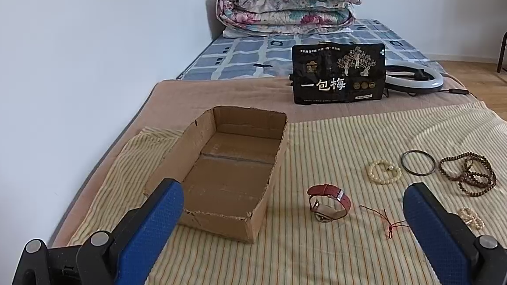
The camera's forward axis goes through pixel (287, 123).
**Question:** camera frame is x right, y down, z forward. where is the green charm, in centimeters?
**Answer:** (14.4, 16.9, 35.4)

